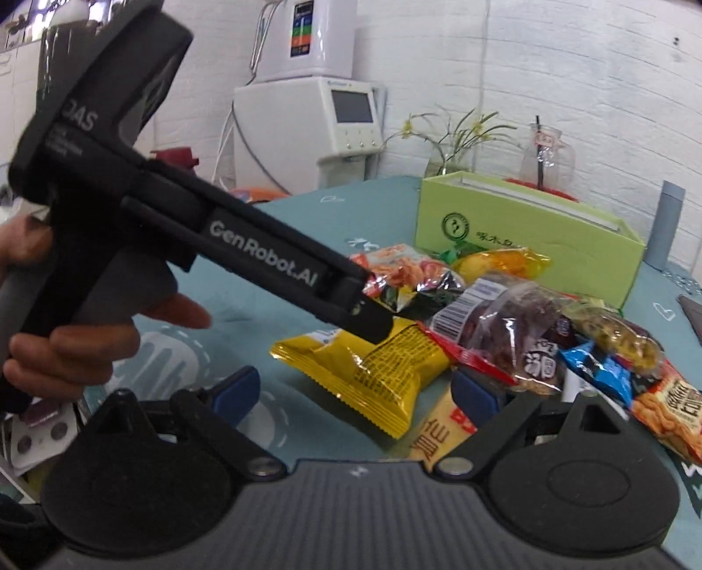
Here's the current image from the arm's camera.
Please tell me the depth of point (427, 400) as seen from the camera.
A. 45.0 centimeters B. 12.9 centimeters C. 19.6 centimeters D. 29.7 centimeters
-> C
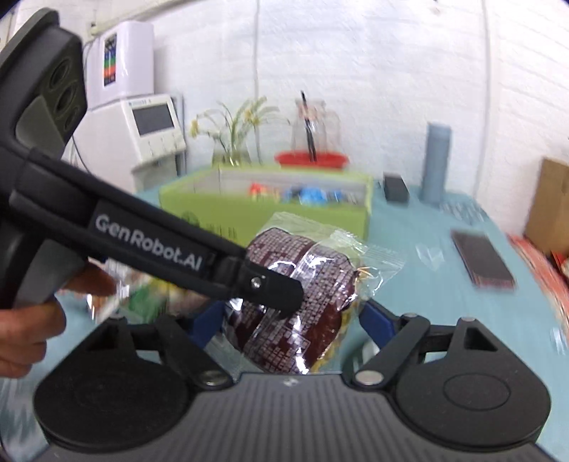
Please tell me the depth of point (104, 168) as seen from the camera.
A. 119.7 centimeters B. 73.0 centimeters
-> B
